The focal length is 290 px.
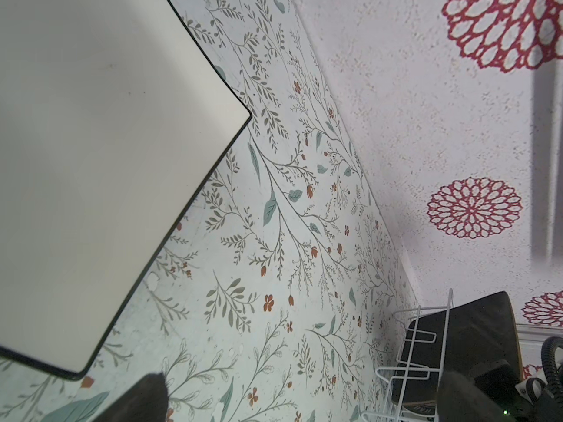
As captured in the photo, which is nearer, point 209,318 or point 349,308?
point 209,318

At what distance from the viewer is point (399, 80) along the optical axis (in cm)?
46.3

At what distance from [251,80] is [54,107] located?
0.604 feet

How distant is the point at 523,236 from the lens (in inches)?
22.67

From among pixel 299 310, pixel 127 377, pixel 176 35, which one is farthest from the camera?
pixel 299 310

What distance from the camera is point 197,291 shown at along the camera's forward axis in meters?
0.234

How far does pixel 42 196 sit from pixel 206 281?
11.7 cm

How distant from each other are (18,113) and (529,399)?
1.613 feet

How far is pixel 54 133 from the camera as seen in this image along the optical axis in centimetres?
17.4

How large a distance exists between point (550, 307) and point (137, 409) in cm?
96.8

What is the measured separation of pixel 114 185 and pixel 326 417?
347 millimetres

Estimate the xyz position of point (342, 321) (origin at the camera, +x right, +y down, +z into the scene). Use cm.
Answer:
(9.0, 15.2, 41.6)

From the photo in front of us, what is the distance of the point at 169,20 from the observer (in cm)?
23.1

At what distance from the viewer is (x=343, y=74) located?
1.607 feet

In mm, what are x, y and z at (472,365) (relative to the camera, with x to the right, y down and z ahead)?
(285, 217, 405)

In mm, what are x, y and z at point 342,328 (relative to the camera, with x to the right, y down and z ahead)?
(89, 161, 414)

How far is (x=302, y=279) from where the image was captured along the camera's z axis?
1.140ft

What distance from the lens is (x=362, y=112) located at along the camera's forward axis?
1.721 feet

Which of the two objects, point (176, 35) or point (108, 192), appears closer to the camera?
point (108, 192)

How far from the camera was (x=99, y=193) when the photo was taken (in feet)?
0.621

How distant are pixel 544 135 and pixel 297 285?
1.493 feet

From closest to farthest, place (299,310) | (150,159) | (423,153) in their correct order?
(150,159), (299,310), (423,153)
